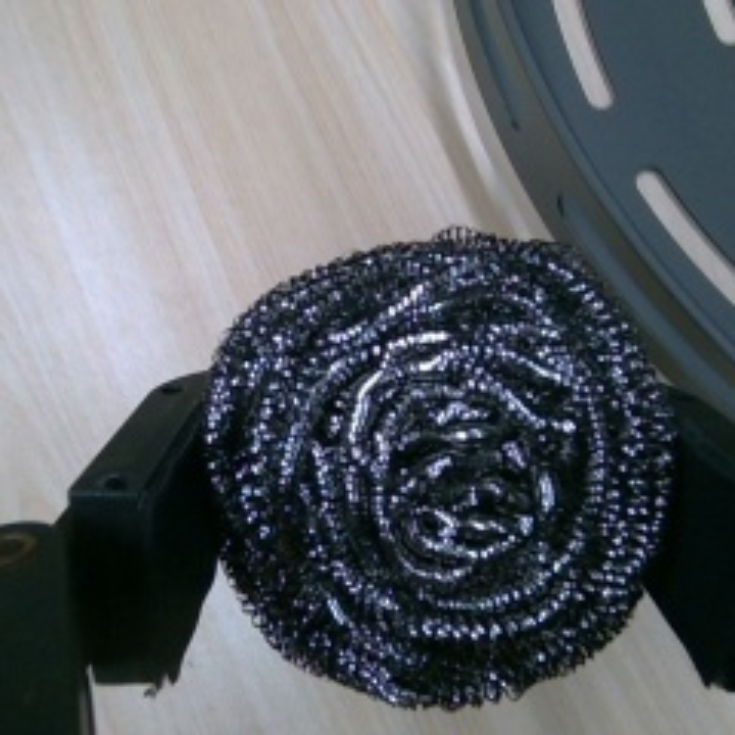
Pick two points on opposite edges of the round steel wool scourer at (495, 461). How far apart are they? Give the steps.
Actual size: about 4.7 cm
Opposite edges: (221, 507), (671, 432)
Size in pixels = sqrt((671 - 221)^2 + (507 - 432)^2) = 456 px
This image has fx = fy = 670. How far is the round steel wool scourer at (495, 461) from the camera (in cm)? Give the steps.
Depth = focal length * actual size / size in pixels = 670 * 4.7 / 456 = 6.9 cm
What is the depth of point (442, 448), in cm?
6.5
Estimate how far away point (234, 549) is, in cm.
7.3
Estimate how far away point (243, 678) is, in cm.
18.5
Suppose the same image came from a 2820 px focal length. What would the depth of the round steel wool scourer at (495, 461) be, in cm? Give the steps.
Depth = focal length * actual size / size in pixels = 2820 * 4.7 / 456 = 29.1 cm
